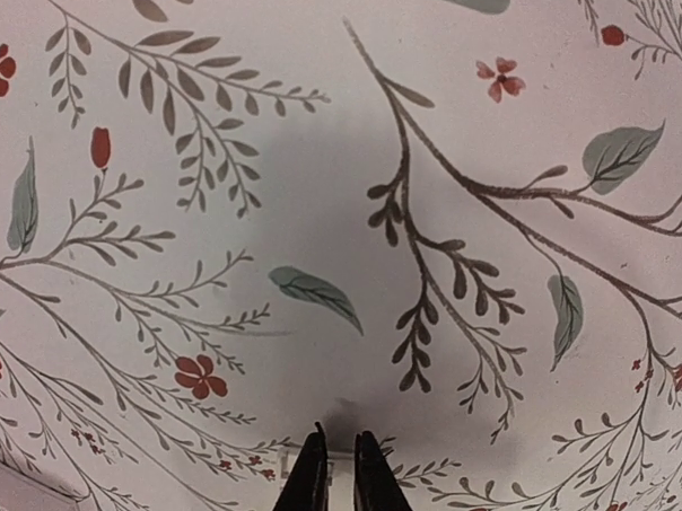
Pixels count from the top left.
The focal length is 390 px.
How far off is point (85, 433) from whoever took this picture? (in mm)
99 mm
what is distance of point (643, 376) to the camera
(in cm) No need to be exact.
10 cm
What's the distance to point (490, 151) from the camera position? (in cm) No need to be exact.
8 cm
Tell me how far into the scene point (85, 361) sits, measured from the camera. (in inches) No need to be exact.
4 in
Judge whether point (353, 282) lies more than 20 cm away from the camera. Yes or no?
no
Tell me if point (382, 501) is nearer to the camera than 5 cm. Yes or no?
no
